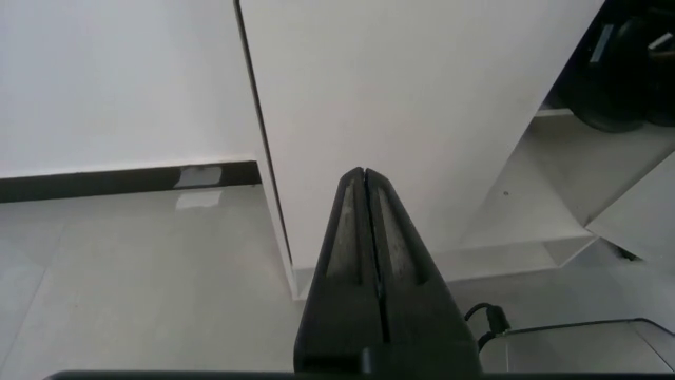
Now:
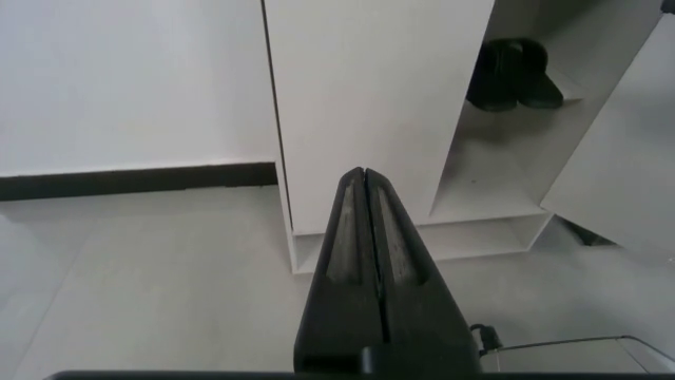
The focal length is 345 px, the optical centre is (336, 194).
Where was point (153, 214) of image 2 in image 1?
[132, 223]
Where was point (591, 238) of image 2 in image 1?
[631, 251]
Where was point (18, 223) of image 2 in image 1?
out of view
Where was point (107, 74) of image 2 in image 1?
[55, 63]
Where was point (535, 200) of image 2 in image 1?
[579, 219]
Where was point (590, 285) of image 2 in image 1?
[628, 310]
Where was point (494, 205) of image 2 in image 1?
[530, 226]
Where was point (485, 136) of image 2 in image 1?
hidden
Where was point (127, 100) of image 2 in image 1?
[86, 94]
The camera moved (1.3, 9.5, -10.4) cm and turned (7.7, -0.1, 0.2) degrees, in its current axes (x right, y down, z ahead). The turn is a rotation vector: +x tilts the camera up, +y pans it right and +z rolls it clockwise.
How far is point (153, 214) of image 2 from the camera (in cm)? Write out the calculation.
Match in image 1: (132, 223)
Lens distortion: small
With the camera's turn undone = (132, 223) rotated by (-7.7, 0.1, -0.2) degrees = (129, 271)
Disparity in y = 271 - 214 = 57 px
Pixels from centre = 271 - 194 = 77 px
Depth = (focal length × move down - pixels from centre × move ahead) / disparity = (345 × 9.5 - 77 × (-10.4)) / 57 = (3277.5 - (-800.8)) / 57 = 4078.3 / 57 = 71.5 cm
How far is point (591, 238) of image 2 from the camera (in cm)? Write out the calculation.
Match in image 1: (631, 251)
Lens distortion: small
With the camera's turn undone = (631, 251) rotated by (-7.7, 0.1, -0.2) degrees = (642, 299)
Disparity in y = 299 - 238 = 61 px
Pixels from centre = 299 - 194 = 105 px
Depth = (focal length × move down - pixels from centre × move ahead) / disparity = (345 × 9.5 - 105 × (-10.4)) / 61 = (3277.5 - (-1092)) / 61 = 4369.5 / 61 = 71.6 cm
